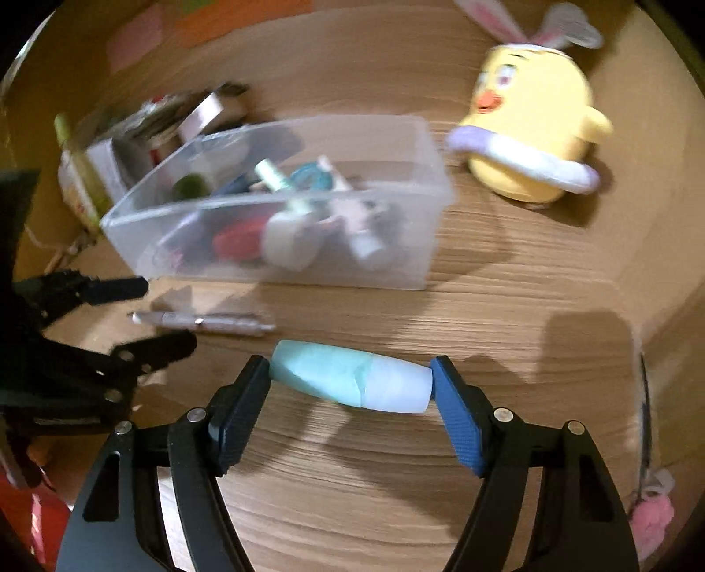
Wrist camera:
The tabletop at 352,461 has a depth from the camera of 11 centimetres.
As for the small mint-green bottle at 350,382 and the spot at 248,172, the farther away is the spot at 248,172.
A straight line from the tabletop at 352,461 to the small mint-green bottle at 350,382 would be 5 centimetres long.
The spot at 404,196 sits 12 centimetres from the camera.
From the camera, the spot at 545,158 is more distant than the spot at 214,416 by 8 centimetres.
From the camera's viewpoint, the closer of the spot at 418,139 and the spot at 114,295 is the spot at 114,295.
